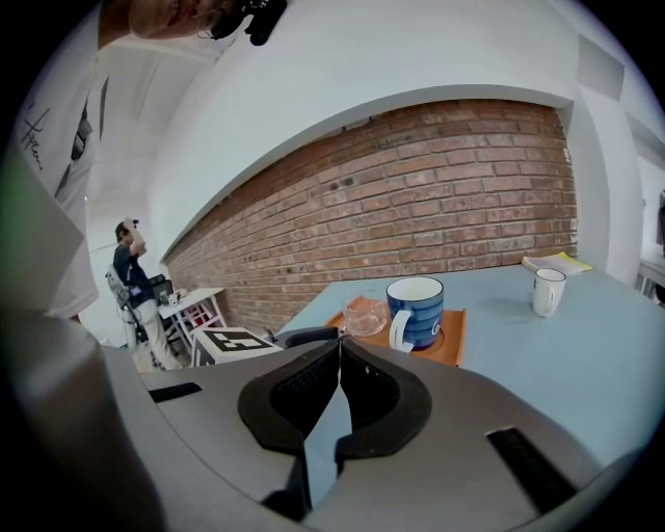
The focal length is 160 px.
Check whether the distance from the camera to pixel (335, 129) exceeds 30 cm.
yes

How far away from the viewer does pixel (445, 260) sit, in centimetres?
It's 55.6 cm away.

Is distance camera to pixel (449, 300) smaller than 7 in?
no

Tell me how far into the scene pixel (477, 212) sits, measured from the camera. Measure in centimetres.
45.6 cm.

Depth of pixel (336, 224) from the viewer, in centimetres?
I'd estimate 69.6 cm.

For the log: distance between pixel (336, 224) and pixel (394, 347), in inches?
Roughly 23.8 in in a straight line.

